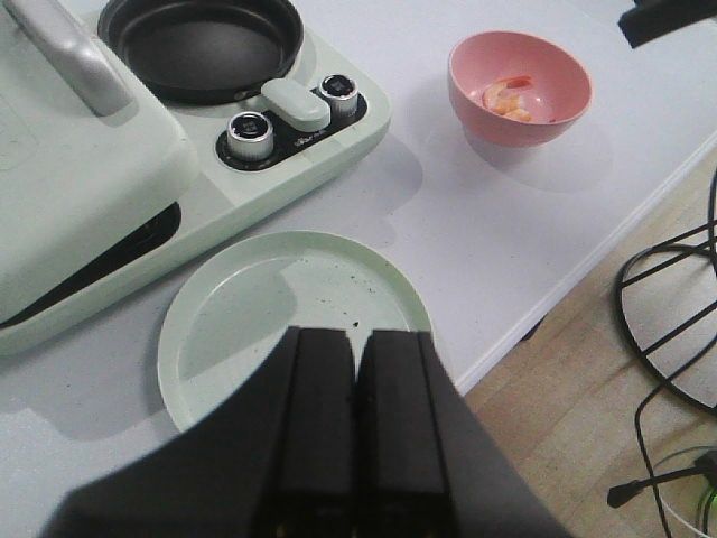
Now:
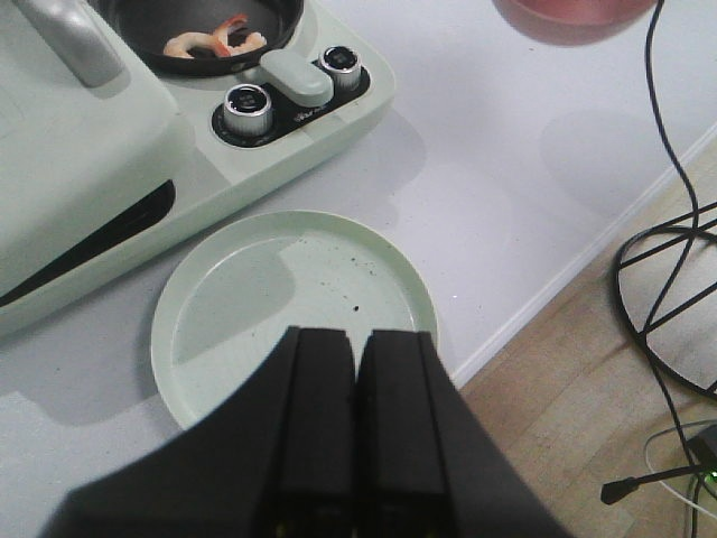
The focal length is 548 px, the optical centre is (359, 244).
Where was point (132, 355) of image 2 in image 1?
[139, 372]
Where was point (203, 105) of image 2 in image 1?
[208, 132]
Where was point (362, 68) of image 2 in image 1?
[359, 95]
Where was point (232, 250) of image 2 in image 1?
[235, 269]
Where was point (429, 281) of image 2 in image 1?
[427, 298]
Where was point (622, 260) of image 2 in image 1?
[624, 279]
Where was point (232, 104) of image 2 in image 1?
[235, 131]
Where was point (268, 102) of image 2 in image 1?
[269, 128]
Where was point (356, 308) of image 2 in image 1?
[356, 324]
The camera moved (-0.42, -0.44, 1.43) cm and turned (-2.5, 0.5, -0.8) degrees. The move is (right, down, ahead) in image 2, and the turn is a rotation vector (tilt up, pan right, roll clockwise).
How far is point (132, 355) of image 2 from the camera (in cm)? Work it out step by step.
In image 1: (139, 372)
Lens distortion: small
With the camera's turn undone = (139, 372) rotated by (2.5, -0.5, 0.8) degrees = (134, 344)
Shift in y = 344 - 355 = -11 px
Pixels from centre = 344 - 244 = 100 px
Depth = (focal length × move down - pixels from centre × move ahead) / shift = (548 × (-0.44) - 100 × 1.43) / (-11) = (-241.12 - 143) / (-11) = -384.12 / (-11) = 34.9 cm
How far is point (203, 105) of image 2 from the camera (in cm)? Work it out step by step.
In image 1: (208, 132)
Lens distortion: small
With the camera's turn undone = (208, 132) rotated by (2.5, -0.5, 0.8) degrees = (203, 104)
Shift in y = 104 - 105 = -1 px, too small to triangulate
Depth by eye ≈ 40.2 cm
